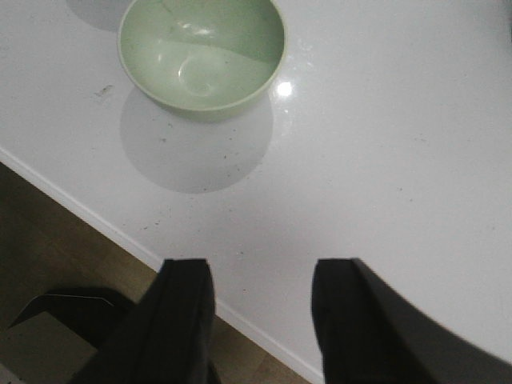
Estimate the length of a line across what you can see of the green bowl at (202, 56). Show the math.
Physical span: about 12.3 cm
Edges: (120, 60), (282, 60)
Span in pixels = 282 - 120 = 162 px
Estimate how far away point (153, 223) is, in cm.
32.5
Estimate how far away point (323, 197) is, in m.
0.337
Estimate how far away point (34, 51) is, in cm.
37.1
